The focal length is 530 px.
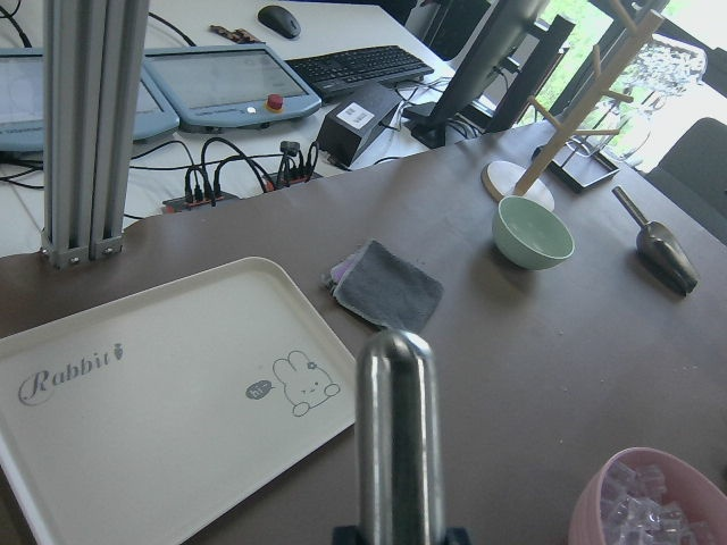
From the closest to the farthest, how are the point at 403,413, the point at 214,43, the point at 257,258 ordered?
the point at 403,413, the point at 257,258, the point at 214,43

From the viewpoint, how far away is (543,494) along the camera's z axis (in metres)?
0.56

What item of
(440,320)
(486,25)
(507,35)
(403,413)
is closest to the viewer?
(403,413)

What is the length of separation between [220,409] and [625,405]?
0.53 meters

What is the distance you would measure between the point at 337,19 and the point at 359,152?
0.61 meters

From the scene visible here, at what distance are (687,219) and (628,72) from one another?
0.55 m

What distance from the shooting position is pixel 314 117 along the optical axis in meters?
1.05

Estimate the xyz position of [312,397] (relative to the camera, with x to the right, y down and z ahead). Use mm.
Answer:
(-51, 121, 523)

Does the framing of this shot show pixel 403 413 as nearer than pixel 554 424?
Yes

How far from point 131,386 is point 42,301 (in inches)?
4.62

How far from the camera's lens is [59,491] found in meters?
0.39

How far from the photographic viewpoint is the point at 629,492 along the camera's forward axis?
50.2 cm

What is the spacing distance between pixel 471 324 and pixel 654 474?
0.851 feet

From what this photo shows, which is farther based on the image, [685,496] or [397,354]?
[685,496]

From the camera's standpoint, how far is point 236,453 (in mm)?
458

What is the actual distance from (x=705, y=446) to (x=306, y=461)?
1.847 ft

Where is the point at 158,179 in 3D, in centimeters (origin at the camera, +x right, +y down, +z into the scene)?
(-29.9, -13.9, 76.9)

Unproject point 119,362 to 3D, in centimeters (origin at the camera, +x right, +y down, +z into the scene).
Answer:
(-21.8, 7.8, 47.1)

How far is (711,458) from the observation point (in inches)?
27.37

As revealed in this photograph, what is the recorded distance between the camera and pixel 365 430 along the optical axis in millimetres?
142

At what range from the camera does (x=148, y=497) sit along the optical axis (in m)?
0.41

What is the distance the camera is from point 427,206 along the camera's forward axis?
82.9 centimetres
